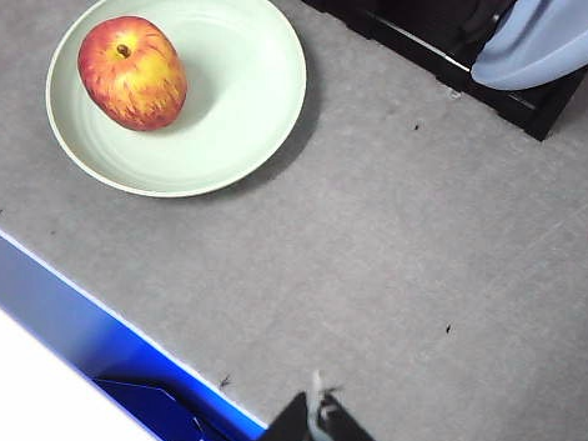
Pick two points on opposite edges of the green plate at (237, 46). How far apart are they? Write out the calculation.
True size: about 19.1 cm
Edge pixels: (46, 98), (302, 98)
Size in pixels = 302 - 46 = 256 px
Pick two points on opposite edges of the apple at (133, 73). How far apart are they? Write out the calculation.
True size: about 6.8 cm
Edge pixels: (100, 107), (168, 39)
Size in pixels = sqrt((168 - 100)^2 + (107 - 39)^2) = 96 px
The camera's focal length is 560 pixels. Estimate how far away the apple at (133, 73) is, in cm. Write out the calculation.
Distance from the camera = focal length * true size / size in pixels = 560 * 6.8 / 96 = 39.7 cm
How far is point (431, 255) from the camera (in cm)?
41.9
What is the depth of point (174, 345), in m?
0.400
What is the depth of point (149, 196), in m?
0.433
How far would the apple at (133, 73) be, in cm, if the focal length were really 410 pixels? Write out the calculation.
Distance from the camera = focal length * true size / size in pixels = 410 * 6.8 / 96 = 29.0 cm
